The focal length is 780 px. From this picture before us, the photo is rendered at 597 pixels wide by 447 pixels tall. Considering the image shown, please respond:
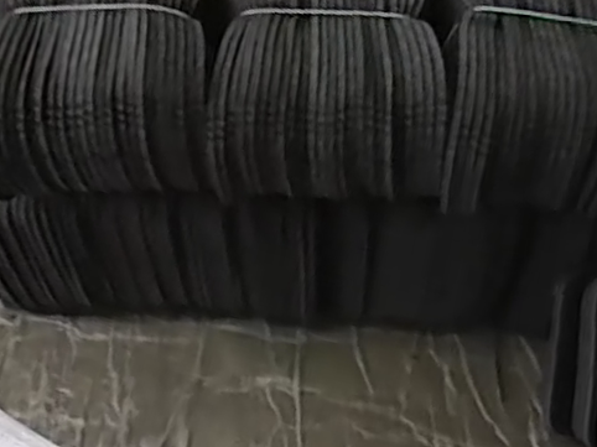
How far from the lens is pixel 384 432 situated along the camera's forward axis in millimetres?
436

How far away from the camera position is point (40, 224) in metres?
0.429

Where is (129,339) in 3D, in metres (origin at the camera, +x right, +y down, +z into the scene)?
(-0.103, 0.071, 0.474)

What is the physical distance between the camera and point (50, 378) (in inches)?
18.01

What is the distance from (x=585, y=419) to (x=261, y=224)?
202 mm

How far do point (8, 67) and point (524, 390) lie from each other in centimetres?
32.9

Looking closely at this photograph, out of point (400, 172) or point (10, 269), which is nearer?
point (400, 172)

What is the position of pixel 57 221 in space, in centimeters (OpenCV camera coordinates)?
(-13.2, -0.1, 42.7)

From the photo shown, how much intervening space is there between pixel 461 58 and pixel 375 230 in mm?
103

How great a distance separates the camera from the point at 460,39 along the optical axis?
38.4 cm

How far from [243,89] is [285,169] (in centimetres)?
4.4

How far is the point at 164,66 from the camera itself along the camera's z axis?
0.374 m

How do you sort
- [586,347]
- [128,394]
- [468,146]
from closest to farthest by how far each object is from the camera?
1. [468,146]
2. [586,347]
3. [128,394]

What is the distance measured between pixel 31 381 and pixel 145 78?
20.2cm

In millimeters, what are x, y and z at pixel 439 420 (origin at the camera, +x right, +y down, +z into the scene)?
(81, 113, 441)

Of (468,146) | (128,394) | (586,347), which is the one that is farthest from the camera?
(128,394)

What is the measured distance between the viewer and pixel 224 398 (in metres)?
0.450

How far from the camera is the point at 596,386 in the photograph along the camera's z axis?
1.330 feet

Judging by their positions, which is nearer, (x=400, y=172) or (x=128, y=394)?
(x=400, y=172)

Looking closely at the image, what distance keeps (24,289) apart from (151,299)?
0.076 m

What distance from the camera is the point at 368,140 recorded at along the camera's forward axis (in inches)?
14.58

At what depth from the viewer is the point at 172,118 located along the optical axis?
36.6cm

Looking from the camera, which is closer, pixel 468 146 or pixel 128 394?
pixel 468 146
